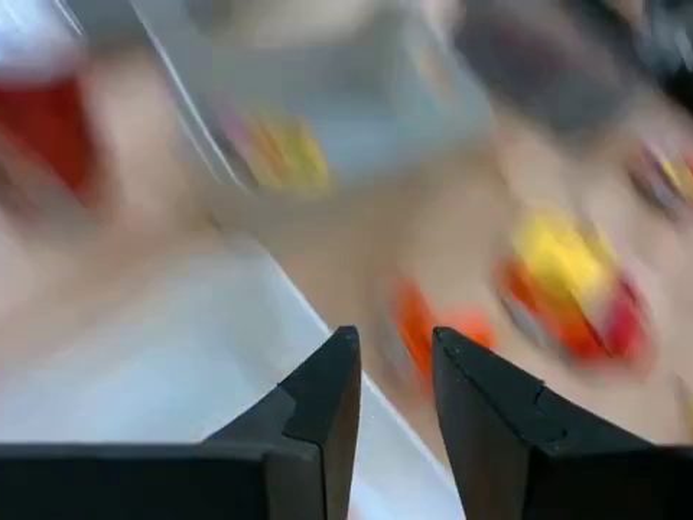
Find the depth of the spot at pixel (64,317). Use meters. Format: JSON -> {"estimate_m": 0.250}
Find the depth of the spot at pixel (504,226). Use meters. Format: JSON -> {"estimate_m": 0.381}
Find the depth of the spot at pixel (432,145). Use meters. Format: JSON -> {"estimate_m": 0.363}
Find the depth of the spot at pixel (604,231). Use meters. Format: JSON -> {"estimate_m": 0.418}
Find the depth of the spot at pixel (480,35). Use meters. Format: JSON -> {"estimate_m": 0.427}
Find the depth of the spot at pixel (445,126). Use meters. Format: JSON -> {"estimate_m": 0.346}
